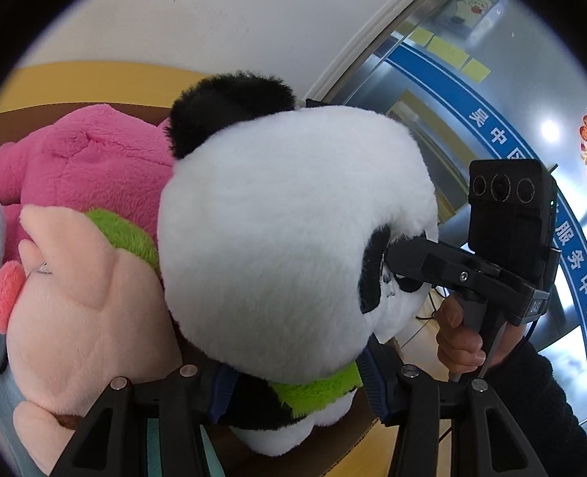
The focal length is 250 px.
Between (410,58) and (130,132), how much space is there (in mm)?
841

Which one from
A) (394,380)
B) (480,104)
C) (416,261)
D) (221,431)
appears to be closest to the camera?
(394,380)

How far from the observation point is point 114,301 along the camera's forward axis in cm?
6.5

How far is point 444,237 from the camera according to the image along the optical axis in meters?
0.599

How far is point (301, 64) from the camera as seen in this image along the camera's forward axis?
2.047ft

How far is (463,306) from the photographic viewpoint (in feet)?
0.471

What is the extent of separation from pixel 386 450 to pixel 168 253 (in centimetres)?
30.7

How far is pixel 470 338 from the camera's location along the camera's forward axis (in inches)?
5.37

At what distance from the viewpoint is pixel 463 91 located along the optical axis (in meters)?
0.485

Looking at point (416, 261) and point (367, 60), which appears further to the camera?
point (367, 60)

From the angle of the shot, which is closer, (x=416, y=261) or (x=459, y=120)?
(x=416, y=261)

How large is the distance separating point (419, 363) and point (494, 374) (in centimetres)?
17.9

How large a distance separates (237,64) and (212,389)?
72.7cm

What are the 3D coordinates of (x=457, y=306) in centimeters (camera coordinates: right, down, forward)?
(11.8, 4.7, 14.6)

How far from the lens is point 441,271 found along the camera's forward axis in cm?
9.5

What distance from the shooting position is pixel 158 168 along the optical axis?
13.4cm

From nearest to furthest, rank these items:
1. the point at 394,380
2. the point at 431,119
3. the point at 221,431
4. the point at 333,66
1. the point at 394,380
2. the point at 221,431
3. the point at 431,119
4. the point at 333,66

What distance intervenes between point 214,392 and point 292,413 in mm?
47

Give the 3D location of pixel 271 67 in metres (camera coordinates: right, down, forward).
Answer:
(-0.067, -0.502, 0.597)

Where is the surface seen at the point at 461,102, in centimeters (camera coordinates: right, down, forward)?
(46.5, -39.4, 50.0)

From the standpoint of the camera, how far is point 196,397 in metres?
0.058

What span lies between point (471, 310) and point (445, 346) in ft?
0.118
